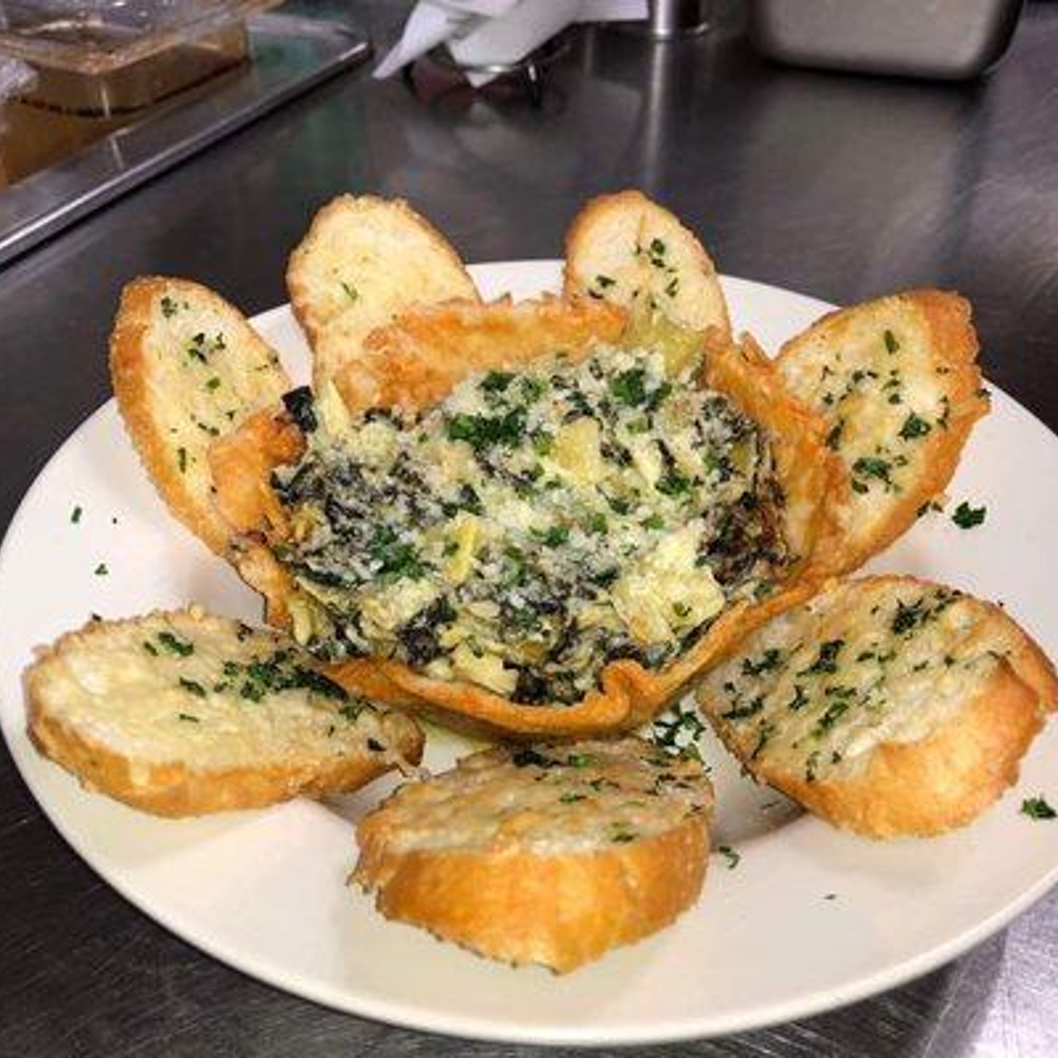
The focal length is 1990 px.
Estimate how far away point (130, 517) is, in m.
0.557
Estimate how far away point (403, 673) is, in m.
0.515
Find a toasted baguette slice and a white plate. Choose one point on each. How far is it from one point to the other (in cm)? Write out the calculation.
Toasted baguette slice: pixel (202, 715), depth: about 48.0 cm
White plate: pixel (781, 850), depth: about 46.3 cm
Gap across the image: about 14.1 cm
Depth gap = 48.0 - 46.3 = 1.7 cm
Straight-line distance = sqrt(gap across the image^2 + depth gap^2) = sqrt(14.1^2 + 1.7^2) = 14.2 cm
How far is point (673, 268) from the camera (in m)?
0.602
